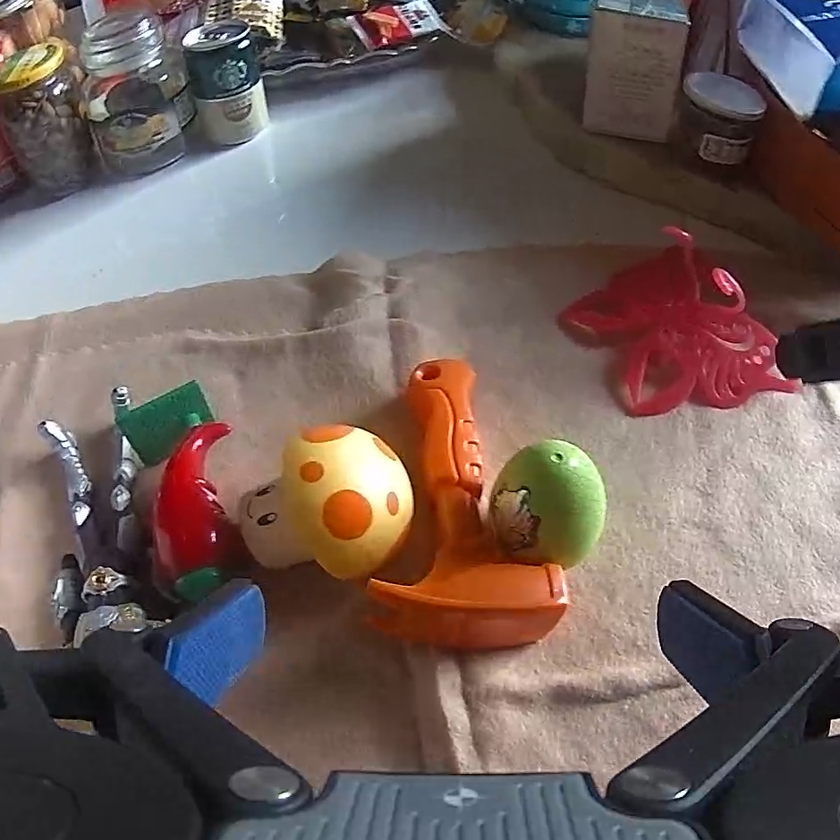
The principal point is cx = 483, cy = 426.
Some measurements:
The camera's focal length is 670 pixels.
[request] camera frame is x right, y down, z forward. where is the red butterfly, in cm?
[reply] (13.2, -4.4, 33.9)
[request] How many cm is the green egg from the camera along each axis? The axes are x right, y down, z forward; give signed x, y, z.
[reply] (3.2, 2.3, 24.1)
